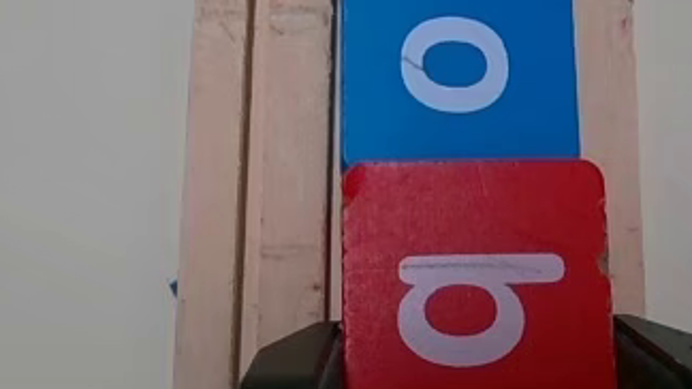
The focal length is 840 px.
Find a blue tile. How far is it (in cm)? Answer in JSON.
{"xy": [458, 43], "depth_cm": 11.3}
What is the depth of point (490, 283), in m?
0.094
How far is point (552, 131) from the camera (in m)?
0.112
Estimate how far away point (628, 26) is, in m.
0.130
